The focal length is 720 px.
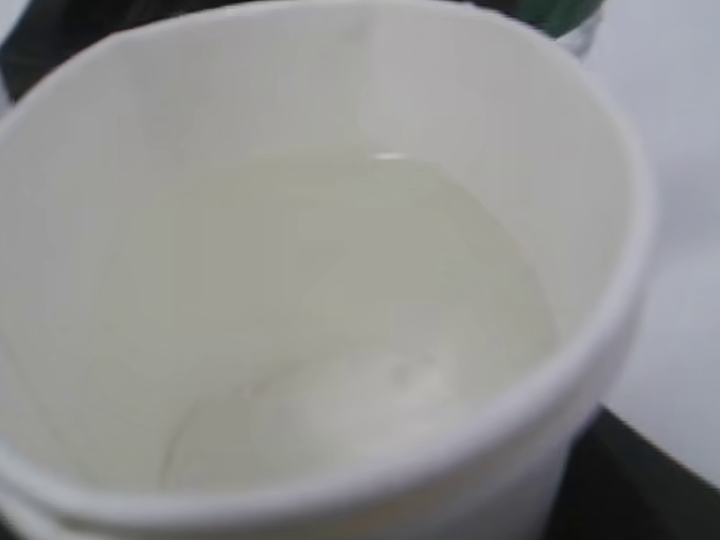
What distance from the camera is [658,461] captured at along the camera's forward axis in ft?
0.26

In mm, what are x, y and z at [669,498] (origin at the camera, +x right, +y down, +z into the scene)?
(31, 23, 74)

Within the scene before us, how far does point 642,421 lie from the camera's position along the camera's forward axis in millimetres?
214

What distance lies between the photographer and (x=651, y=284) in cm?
25.7

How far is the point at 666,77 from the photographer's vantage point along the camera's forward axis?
14.58 inches

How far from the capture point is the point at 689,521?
0.07 meters

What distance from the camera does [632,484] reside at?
7.6 centimetres

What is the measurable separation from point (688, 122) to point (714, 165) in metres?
0.04

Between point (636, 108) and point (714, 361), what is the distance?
0.527ft

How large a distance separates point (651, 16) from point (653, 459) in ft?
1.33

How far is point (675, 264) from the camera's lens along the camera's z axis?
264 mm

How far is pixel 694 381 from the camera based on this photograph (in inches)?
8.82

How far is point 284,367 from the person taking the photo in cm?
14.2

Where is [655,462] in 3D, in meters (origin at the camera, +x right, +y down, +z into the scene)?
(0.032, 0.021, 0.080)

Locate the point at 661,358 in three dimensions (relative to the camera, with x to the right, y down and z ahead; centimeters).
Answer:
(9.5, 2.8, 23.2)
